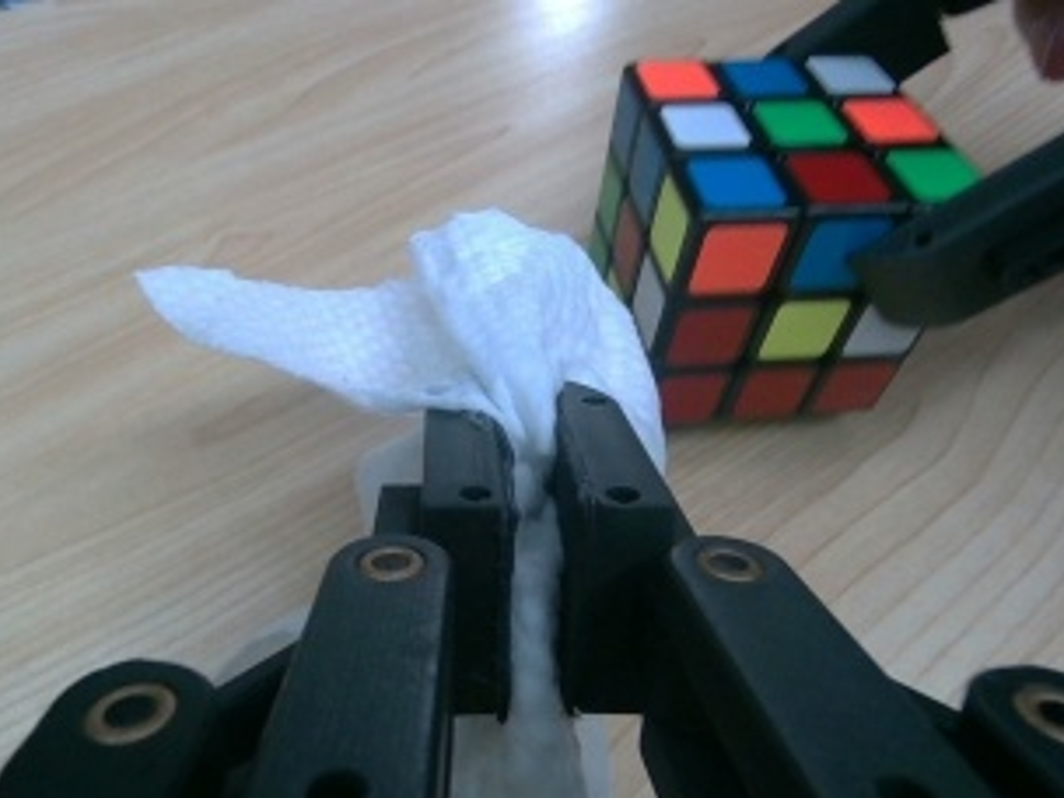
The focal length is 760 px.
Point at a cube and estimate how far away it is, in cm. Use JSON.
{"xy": [775, 155], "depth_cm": 13.9}
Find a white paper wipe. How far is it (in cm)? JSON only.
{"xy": [474, 337], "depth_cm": 9.9}
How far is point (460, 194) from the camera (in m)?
0.238
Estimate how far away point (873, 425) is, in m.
0.183
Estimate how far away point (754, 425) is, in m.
0.184
